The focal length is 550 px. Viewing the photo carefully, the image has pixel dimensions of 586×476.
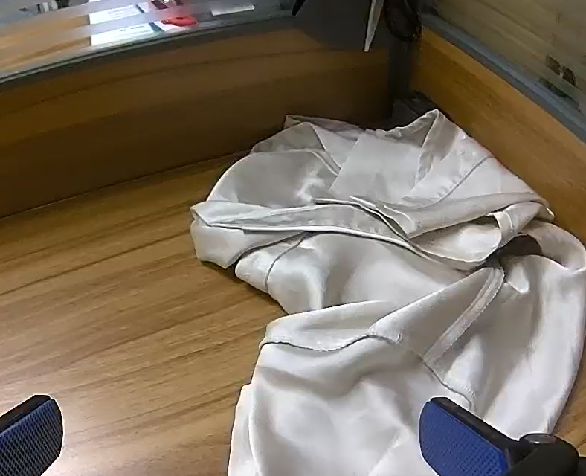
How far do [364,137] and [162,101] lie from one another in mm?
175

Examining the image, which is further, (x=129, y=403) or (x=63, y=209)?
(x=63, y=209)

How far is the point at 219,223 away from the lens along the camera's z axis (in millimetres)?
415

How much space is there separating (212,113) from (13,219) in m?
0.20

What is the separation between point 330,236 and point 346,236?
1.2 cm

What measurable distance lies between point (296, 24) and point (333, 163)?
0.12 m

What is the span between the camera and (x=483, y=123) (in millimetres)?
451

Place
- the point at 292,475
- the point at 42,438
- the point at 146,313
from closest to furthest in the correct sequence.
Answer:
the point at 42,438 < the point at 292,475 < the point at 146,313

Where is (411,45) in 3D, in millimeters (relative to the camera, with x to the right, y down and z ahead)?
(112, -180, 487)

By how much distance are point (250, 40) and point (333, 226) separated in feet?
0.56

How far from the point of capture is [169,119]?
0.45 m

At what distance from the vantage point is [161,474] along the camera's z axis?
280 millimetres

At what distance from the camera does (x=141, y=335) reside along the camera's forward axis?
351 millimetres

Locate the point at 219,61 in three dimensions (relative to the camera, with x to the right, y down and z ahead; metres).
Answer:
(-0.059, -0.145, 0.432)

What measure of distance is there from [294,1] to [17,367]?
0.36m

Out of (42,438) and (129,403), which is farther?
(129,403)

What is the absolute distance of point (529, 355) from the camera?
35.8 cm

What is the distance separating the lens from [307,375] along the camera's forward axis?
1.033 ft

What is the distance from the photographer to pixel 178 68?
422 millimetres

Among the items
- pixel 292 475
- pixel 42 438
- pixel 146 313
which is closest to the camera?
pixel 42 438

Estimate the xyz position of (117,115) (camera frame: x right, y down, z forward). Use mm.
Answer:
(-141, -101, 423)

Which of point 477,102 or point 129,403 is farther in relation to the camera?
point 477,102

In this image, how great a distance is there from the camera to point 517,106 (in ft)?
1.35
